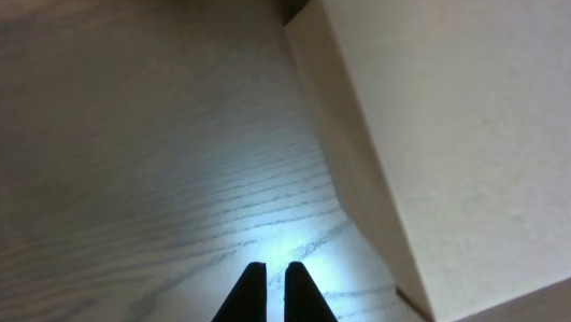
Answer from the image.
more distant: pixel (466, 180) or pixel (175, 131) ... pixel (175, 131)
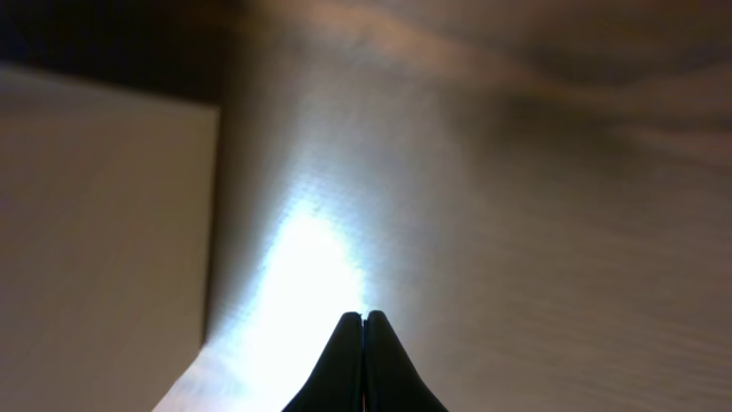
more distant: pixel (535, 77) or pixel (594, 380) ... pixel (594, 380)
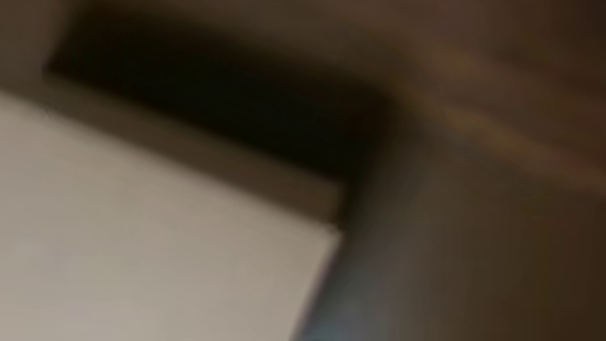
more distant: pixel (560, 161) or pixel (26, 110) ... pixel (560, 161)
